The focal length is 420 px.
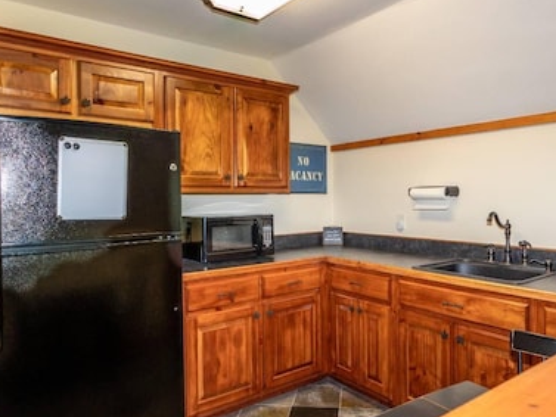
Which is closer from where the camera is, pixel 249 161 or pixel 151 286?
pixel 151 286

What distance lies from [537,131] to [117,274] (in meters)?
2.43

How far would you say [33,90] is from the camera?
2271 mm

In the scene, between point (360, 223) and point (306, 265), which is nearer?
point (306, 265)

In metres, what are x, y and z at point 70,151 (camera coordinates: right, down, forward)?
(-0.89, -0.25, 1.89)

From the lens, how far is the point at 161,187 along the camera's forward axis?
2161mm

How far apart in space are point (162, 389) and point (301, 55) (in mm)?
2380

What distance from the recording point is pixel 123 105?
2502mm

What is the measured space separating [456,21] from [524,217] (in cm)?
122

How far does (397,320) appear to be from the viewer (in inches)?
97.8

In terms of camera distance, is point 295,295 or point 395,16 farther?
point 295,295

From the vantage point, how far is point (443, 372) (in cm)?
223

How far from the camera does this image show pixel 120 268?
2036 millimetres

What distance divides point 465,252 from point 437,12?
1.52 metres

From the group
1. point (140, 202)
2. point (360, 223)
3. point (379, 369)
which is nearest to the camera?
point (140, 202)

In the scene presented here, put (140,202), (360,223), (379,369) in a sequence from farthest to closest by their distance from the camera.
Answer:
(360,223), (379,369), (140,202)

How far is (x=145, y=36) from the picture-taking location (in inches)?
114

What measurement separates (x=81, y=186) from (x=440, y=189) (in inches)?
84.8

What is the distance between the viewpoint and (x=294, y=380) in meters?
2.84

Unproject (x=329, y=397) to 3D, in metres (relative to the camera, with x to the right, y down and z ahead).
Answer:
(0.35, 1.24, 2.78)

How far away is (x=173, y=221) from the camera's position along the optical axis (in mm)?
2202

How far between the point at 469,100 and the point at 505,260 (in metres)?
1.02

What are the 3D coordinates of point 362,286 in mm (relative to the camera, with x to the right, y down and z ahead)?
(552, 505, 2713)
